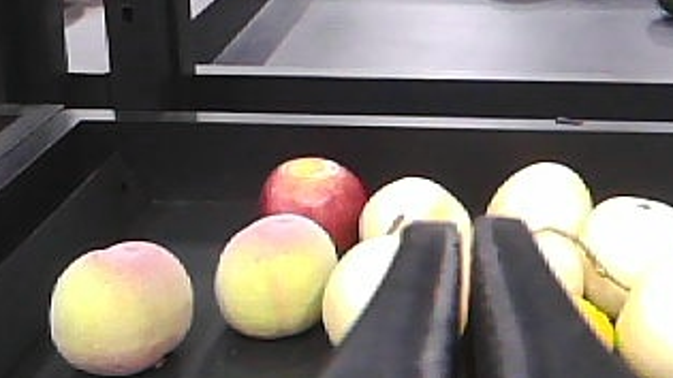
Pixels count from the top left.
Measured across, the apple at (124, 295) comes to 8.1 centimeters.
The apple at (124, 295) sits 61.5 centimeters from the camera.
